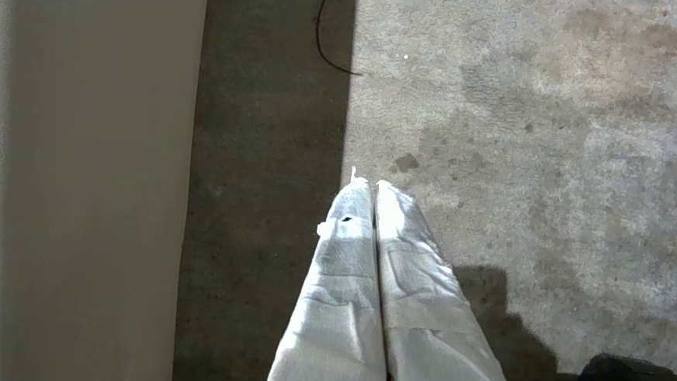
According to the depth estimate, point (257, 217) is 0.555 m from the camera.
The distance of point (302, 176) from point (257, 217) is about 0.066 m.
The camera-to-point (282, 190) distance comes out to 0.557 m.
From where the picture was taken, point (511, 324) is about 0.567 m away.
